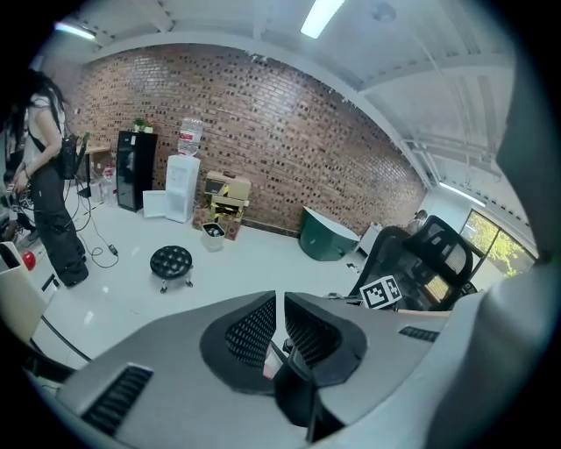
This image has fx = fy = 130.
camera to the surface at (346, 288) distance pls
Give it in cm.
It's 165.2cm away.

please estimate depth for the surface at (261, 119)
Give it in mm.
Approximately 1473mm.

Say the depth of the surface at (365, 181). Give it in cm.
About 208.1cm.

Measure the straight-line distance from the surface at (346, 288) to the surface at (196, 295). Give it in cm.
About 183.1cm.

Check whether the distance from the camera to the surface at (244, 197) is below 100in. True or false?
True.

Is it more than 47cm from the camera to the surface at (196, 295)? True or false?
True.

